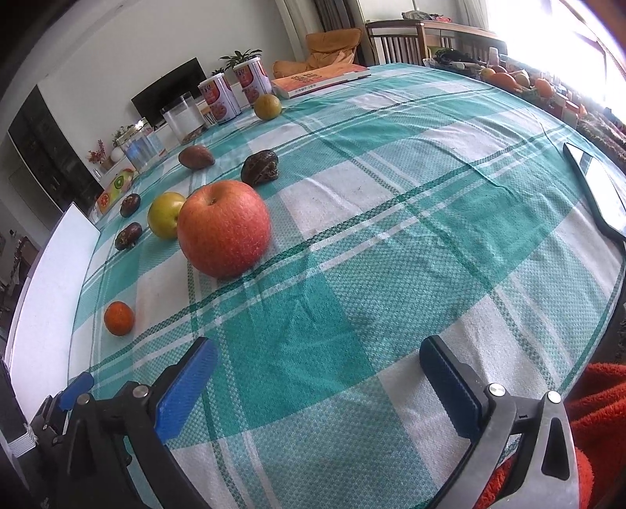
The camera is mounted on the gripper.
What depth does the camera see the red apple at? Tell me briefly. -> Estimated at 0.135 metres.
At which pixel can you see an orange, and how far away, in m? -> (x=118, y=318), 0.157 metres
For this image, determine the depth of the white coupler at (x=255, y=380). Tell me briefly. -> I don't see any white coupler in this image.
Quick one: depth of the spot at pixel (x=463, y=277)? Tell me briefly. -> Maybe 0.121 metres.
